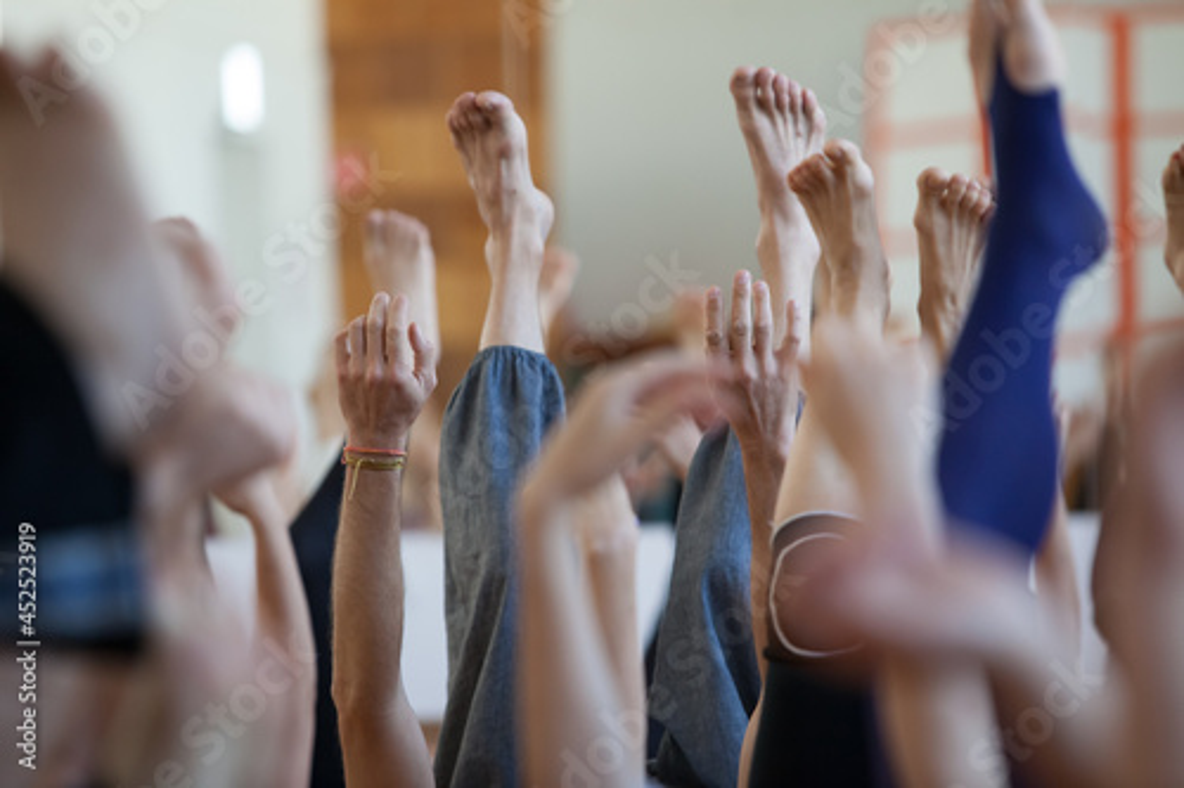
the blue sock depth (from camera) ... 1.74 m.
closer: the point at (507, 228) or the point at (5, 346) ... The point at (5, 346).
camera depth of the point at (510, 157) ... 2.26 m.
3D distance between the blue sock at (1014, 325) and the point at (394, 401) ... 0.66 m.
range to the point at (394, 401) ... 1.98 m.
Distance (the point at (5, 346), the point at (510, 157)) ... 0.81 m.
